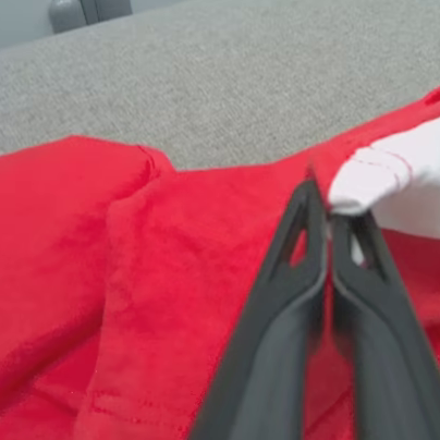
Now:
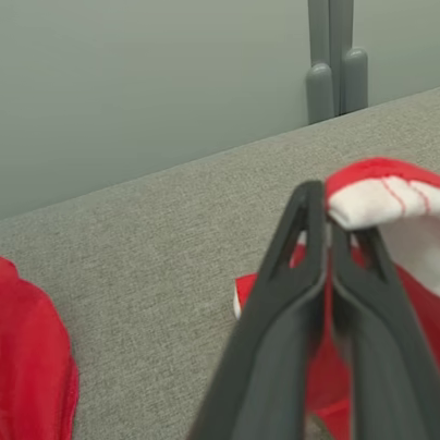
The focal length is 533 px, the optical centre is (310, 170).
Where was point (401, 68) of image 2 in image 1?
[172, 2]
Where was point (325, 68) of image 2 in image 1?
[71, 0]
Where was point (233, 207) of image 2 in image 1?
out of view
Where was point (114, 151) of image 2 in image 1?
out of view
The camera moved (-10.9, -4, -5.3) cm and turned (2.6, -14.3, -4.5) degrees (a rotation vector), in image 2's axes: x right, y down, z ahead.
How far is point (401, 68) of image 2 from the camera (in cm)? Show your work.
Same point in image 1: (172, 2)
Lens distortion: small
Without the rotation = (172, 2) rotated by (-2.6, 14.3, 4.5) degrees = (321, 28)
Disparity in x = 321 − 401 = -80 px
Pixels from centre = 321 − 310 = 11 px
Depth = (focal length × move right − pixels from centre × move ahead) ÷ disparity = (533 × (-10.9) − 11 × (-5.3)) ÷ (-80) = (-5809.7 − (-58.3)) ÷ (-80) = -5751.4 ÷ (-80) = 71.9 cm
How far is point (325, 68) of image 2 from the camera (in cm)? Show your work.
Same point in image 1: (71, 0)
Lens distortion: small
Without the rotation = (71, 0) rotated by (-2.6, 14.3, 4.5) degrees = (231, 26)
Disparity in x = 231 − 325 = -94 px
Pixels from centre = 231 − 310 = -79 px
Depth = (focal length × move right − pixels from centre × move ahead) ÷ disparity = (533 × (-10.9) − (-79) × (-5.3)) ÷ (-94) = (-5809.7 − 418.7) ÷ (-94) = -6228.4 ÷ (-94) = 66.3 cm
